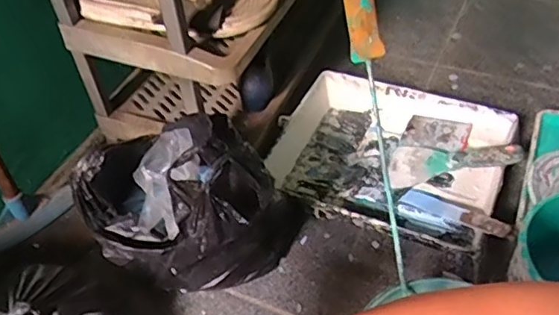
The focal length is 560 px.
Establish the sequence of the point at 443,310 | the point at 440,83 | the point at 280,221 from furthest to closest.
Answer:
the point at 440,83 > the point at 280,221 > the point at 443,310

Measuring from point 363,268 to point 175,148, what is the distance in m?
0.320

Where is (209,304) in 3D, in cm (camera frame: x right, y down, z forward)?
(-9.8, 20.6, 77.8)

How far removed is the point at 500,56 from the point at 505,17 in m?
0.146

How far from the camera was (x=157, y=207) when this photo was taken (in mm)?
665

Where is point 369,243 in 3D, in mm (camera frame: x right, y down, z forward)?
(135, 129, 833)

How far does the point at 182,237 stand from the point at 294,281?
8.28 inches

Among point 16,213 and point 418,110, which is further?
point 418,110

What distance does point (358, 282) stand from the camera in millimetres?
782

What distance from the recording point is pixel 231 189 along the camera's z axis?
0.662 metres

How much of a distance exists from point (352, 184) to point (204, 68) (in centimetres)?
31.1

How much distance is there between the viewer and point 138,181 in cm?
68.2

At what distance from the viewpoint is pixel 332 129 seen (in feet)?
3.260

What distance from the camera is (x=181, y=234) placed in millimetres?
657

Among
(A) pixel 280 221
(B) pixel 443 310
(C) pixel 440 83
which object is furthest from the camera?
(C) pixel 440 83

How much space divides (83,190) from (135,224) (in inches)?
2.91

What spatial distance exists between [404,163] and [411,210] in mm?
89

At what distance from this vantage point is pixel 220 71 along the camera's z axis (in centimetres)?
71.8

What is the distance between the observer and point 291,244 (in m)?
0.838

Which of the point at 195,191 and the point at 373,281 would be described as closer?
the point at 195,191

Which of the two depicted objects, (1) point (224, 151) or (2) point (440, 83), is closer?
(1) point (224, 151)

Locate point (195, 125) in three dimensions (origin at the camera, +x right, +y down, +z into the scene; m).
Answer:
(-0.105, -0.041, 0.695)

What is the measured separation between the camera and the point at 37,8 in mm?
844
